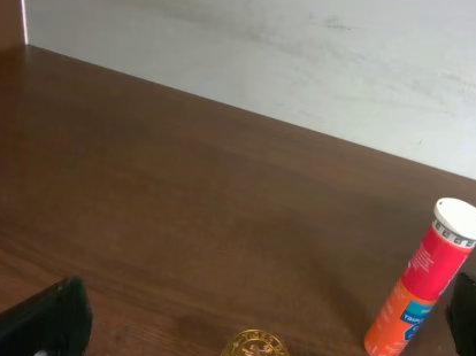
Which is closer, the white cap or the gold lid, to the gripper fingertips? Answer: the white cap
